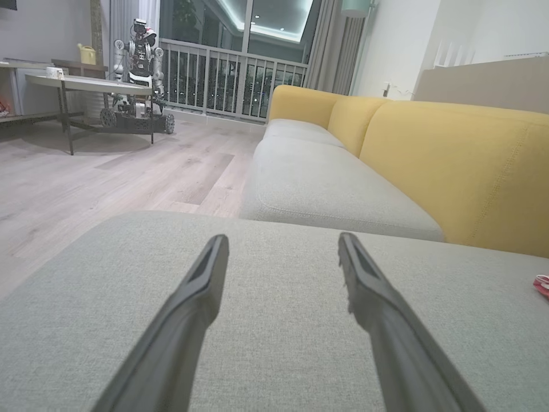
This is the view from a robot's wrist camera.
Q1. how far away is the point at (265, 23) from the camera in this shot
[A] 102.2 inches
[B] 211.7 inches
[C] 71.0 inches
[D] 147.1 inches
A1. D

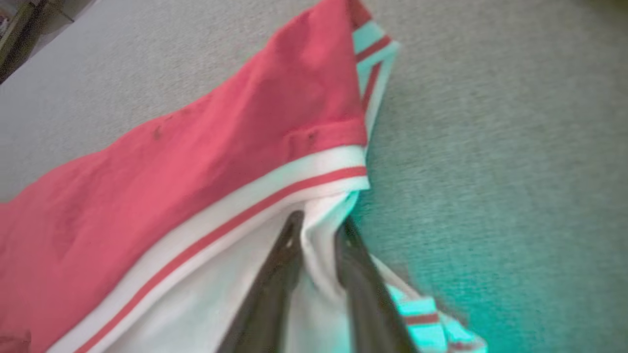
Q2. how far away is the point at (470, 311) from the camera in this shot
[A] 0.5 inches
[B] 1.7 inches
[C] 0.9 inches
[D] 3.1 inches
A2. D

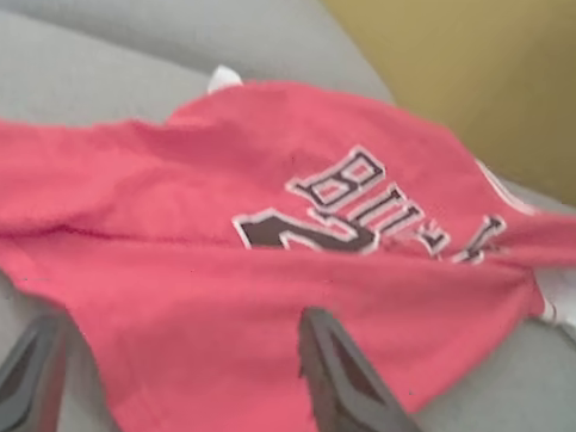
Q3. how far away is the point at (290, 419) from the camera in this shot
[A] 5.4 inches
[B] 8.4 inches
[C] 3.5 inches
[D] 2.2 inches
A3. B

